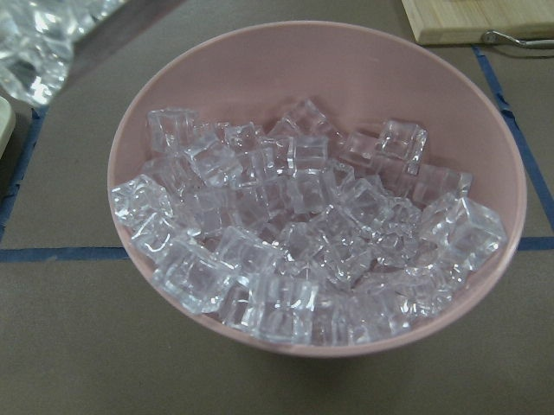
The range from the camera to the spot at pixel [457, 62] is 38.0 cm.
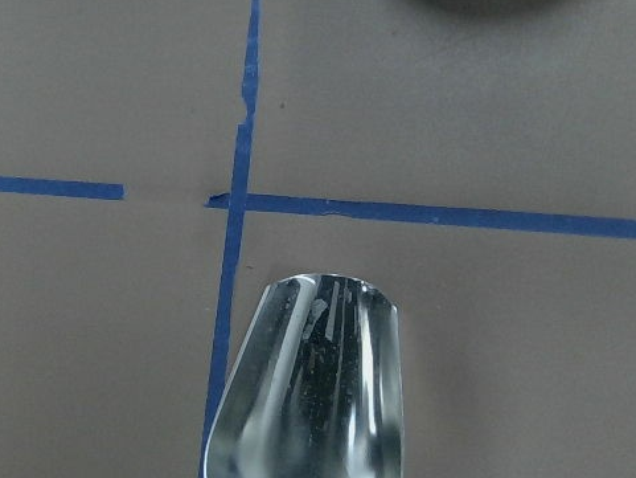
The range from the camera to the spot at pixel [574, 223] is 32.6 cm.
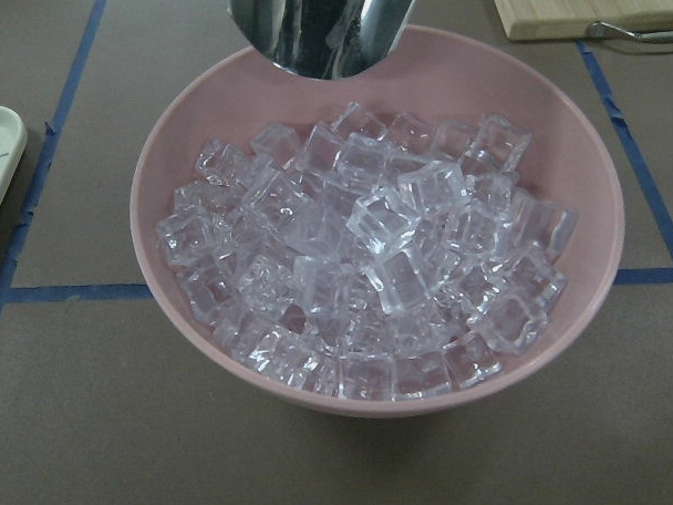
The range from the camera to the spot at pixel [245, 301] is 22.0 cm.
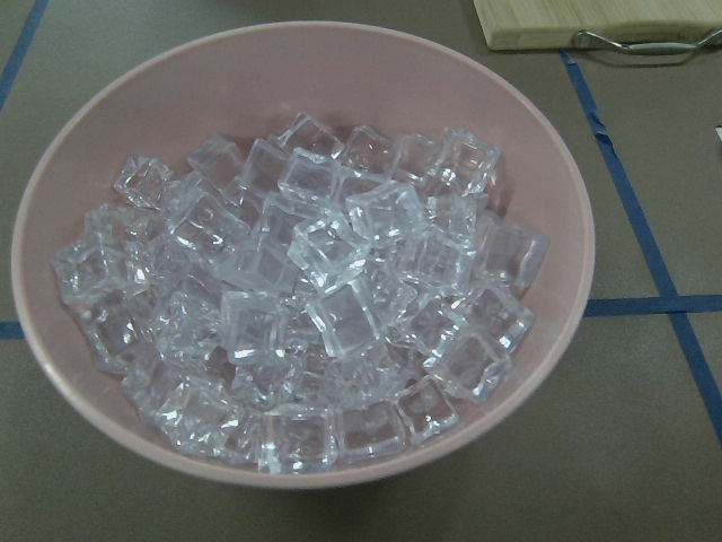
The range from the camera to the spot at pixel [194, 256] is 21.2 cm.
